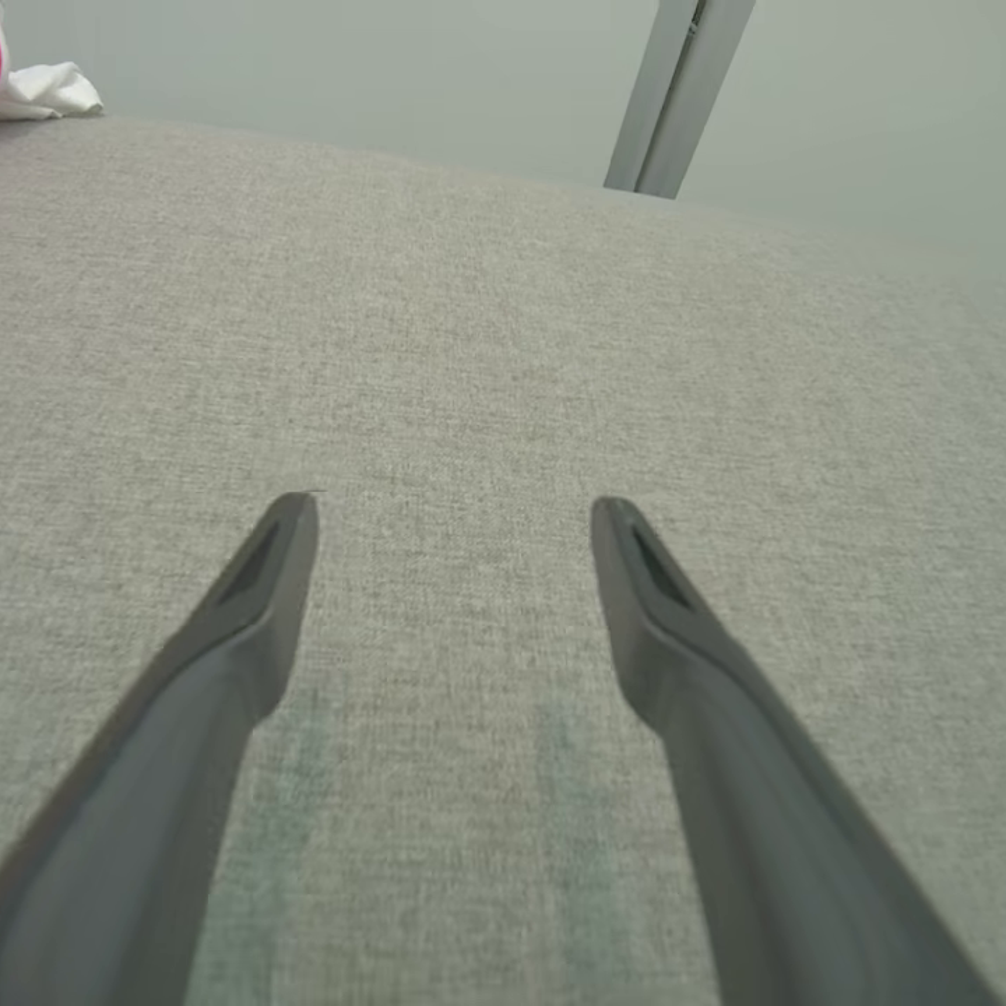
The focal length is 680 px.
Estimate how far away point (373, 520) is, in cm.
16.2
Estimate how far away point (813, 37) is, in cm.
56.9
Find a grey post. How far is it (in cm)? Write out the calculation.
Position in the image: (678, 91)
Edge pixels: (635, 80), (714, 104)
Size in pixels = sqrt((714 - 635)**2 + (104 - 80)**2) = 83 px
Actual size ~ 7.7 cm
Distance from the camera = focal length * actual size / size in pixels = 680 * 7.7 / 83 = 63.1 cm
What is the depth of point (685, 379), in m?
0.220
